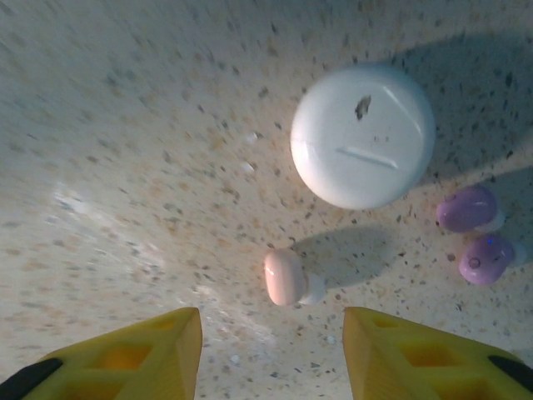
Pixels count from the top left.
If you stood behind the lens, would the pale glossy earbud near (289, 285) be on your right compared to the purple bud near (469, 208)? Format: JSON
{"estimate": "no"}
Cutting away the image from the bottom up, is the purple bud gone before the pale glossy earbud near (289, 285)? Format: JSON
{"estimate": "no"}
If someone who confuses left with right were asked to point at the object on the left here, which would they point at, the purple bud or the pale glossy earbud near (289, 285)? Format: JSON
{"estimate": "the purple bud"}
